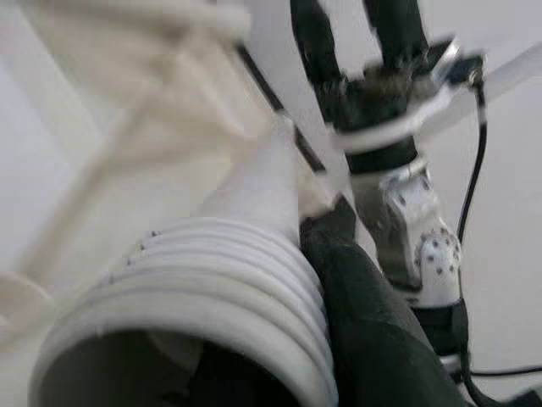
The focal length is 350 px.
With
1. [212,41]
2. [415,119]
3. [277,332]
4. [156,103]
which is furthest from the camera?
[212,41]

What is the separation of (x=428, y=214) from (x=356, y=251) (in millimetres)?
196

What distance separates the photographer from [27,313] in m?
0.14

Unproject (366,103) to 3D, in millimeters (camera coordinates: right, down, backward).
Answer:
(55, -61, -206)

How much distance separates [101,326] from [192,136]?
0.28 metres

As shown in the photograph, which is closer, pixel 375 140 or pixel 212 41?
pixel 375 140

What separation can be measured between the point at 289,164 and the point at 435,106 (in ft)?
0.36

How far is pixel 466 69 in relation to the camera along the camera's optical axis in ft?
0.65

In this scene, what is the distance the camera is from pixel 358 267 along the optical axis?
0.07m

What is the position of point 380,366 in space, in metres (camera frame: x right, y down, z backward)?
(0.018, 0.027, -0.059)

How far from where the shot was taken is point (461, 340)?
0.894 feet

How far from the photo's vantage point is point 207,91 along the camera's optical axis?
38.3 centimetres

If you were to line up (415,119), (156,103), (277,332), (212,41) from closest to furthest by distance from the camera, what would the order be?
(277,332)
(415,119)
(156,103)
(212,41)

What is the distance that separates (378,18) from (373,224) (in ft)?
0.46

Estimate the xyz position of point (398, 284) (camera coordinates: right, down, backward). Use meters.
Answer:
(0.098, 0.061, -0.274)

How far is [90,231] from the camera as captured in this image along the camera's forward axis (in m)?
0.19

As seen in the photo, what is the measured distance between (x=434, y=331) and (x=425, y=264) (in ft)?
0.20

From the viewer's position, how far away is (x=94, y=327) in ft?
0.21

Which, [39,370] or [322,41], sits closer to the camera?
[39,370]

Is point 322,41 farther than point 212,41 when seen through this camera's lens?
No

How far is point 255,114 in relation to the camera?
45.3 centimetres

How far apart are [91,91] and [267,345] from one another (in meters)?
0.24

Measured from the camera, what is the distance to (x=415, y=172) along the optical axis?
23.5 cm
